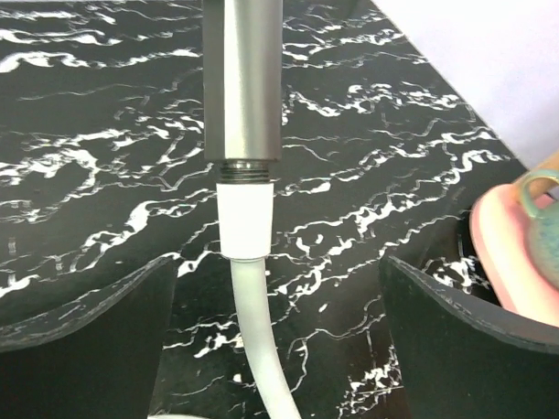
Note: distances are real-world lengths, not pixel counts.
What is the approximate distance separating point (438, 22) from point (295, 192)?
42.4 centimetres

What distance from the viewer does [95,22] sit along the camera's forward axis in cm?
43.0

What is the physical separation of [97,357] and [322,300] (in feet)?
0.835

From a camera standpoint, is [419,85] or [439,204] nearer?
[439,204]

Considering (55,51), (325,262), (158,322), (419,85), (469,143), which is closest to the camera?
(158,322)

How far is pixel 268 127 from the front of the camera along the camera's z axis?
0.429 ft

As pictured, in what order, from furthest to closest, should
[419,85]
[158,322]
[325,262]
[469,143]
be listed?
[419,85]
[469,143]
[325,262]
[158,322]

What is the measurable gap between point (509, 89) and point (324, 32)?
28.5 cm

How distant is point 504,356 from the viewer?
0.207ft

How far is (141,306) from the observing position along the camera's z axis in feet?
0.365

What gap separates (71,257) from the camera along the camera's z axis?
280 mm

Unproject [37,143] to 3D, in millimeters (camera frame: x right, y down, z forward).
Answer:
(-221, -61, 324)

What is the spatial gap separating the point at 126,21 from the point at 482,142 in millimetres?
515

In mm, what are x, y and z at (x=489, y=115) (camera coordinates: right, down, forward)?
(324, -145, 552)

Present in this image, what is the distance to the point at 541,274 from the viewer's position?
369 mm

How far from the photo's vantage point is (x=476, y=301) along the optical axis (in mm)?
93

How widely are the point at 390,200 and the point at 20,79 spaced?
0.408 m

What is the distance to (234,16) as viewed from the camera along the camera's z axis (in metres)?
0.122

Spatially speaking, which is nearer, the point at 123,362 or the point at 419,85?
the point at 123,362

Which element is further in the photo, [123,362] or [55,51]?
[55,51]

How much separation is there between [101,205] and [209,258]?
0.105 metres

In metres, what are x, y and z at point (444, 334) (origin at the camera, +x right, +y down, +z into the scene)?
(0.040, 0.031, 0.087)

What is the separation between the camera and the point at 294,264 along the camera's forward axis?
332mm
